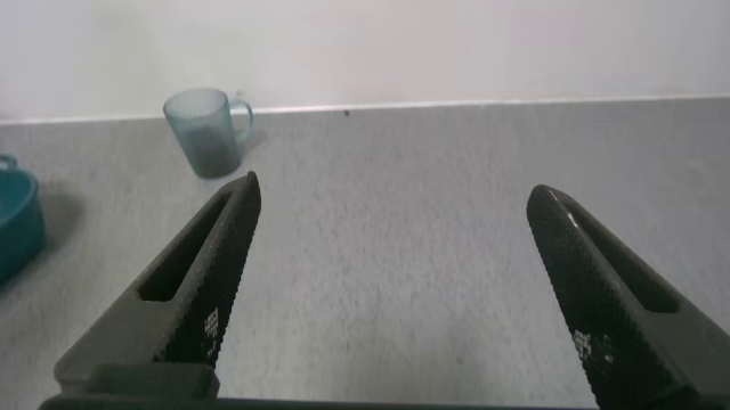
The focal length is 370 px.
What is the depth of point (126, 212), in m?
0.512
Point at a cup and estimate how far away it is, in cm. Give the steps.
Location: (188, 104)
Edge pixels: (196, 89), (236, 167)
Size in pixels = √((236 − 196)² + (167 − 89)²) = 88 px
Physical size ≈ 12.4 cm
Depth = focal length × physical size / size in pixels = 370 × 12.4 / 88 = 52.1 cm
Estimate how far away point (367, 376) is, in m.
0.354
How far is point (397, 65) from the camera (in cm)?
65.9
